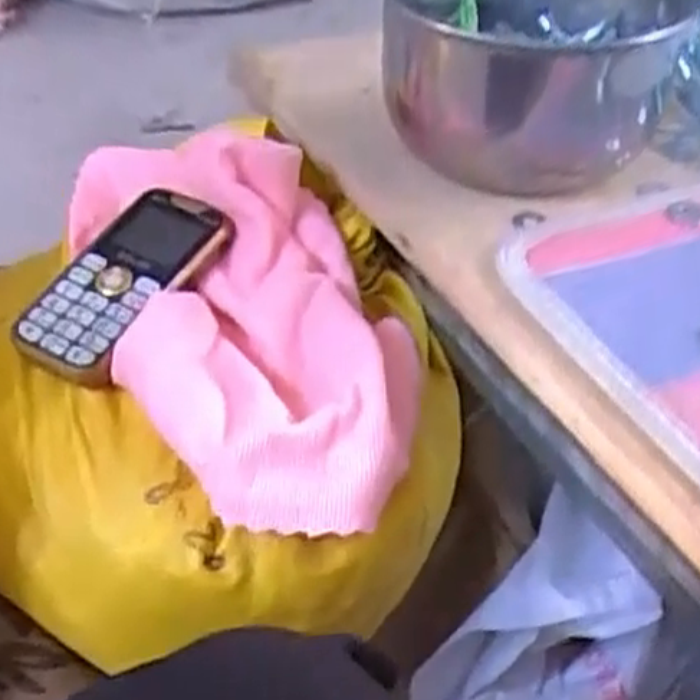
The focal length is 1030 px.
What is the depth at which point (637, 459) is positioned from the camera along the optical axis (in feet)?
1.366

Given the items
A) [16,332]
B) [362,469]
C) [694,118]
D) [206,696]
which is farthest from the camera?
[694,118]

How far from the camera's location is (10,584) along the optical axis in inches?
20.48

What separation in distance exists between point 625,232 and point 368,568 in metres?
0.218

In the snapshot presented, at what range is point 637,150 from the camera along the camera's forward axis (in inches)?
22.58

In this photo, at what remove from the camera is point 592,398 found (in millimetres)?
431

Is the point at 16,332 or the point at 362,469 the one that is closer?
the point at 362,469

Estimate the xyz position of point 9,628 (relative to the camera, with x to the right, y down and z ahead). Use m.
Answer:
(-0.178, 0.146, 0.531)

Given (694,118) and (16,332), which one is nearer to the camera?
(16,332)

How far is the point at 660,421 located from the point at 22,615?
13.22 inches

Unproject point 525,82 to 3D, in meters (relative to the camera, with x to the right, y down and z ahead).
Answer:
(0.093, -0.141, 0.554)

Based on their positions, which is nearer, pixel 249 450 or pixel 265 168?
pixel 249 450

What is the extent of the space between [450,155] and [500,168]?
32 millimetres

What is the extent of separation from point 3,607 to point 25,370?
0.124 m

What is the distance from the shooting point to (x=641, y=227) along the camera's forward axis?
1.777ft

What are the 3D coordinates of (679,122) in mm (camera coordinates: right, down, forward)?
(207, -142, 656)

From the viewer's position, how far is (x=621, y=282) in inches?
19.78

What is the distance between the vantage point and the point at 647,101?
578 millimetres

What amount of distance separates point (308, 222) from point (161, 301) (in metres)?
0.104

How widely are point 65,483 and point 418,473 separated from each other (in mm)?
182

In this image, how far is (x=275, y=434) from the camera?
473 mm

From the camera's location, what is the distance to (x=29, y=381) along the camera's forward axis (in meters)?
0.525

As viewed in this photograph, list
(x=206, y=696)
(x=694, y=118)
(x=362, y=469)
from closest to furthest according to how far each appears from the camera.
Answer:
(x=206, y=696) → (x=362, y=469) → (x=694, y=118)
